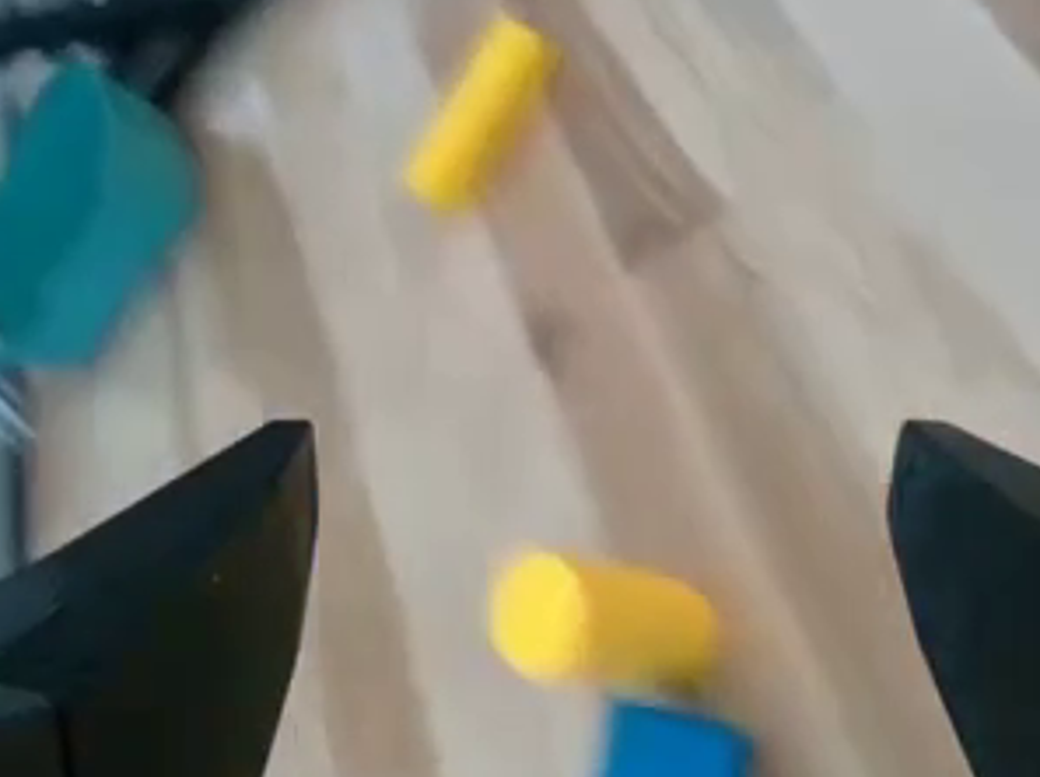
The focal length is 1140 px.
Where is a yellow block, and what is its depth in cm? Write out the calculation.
Position in the image: (512, 57)
Edges: (428, 204), (532, 33)
Span in pixels = √((532 − 428)² + (204 − 33)²) = 200 px
Real span ≈ 7.5 cm
Depth = focal length × real span / span in pixels = 1140 × 7.5 / 200 = 42.8 cm
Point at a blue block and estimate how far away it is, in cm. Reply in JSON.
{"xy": [677, 750], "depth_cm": 28.5}
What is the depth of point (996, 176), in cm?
29.9
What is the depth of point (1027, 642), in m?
0.082
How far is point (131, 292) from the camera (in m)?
0.587
